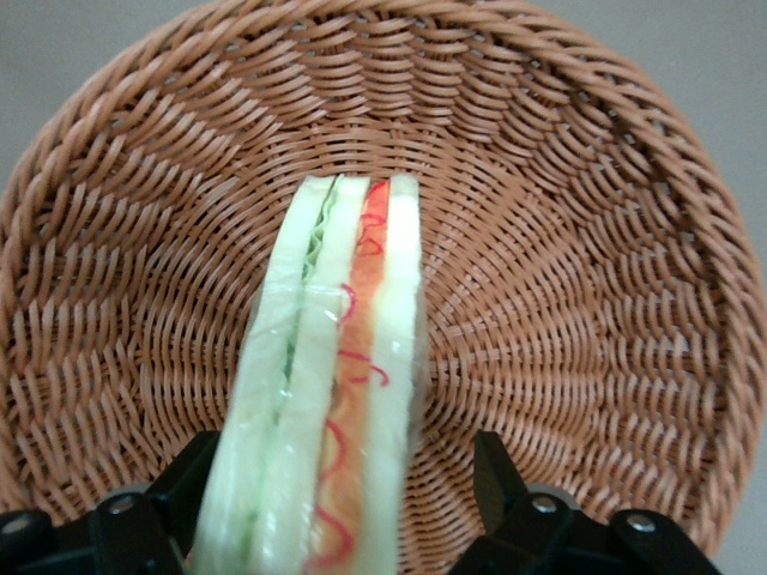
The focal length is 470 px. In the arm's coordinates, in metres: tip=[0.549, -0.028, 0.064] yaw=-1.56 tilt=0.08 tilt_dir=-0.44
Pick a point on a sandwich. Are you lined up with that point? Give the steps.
Sandwich: pixel (348, 359)
Going straight down, the gripper lands at: (352, 442)
Offset right in the image ≈ 0.000 m
Offset up in the image ≈ 0.037 m
Image right, in the arm's axes = (cos(yaw), sin(yaw)) = (cos(-1.56), sin(-1.56)) = (0.011, -1.000)
Image up, in the arm's axes = (-sin(yaw), cos(yaw)) = (1.000, 0.011)
Move = offset right × image right + offset up × image up = 0.000 × (0.011, -1.000) + 0.037 × (1.000, 0.011) = (0.037, 0.000) m
New position = tip + move = (0.549, -0.028) + (0.037, 0.000) = (0.586, -0.028) m
Length of the move = √(0.037² + 0.000²) = 0.037 m
Lined up (within 0.02 m)? 0.037 ≥ 0.02, so no
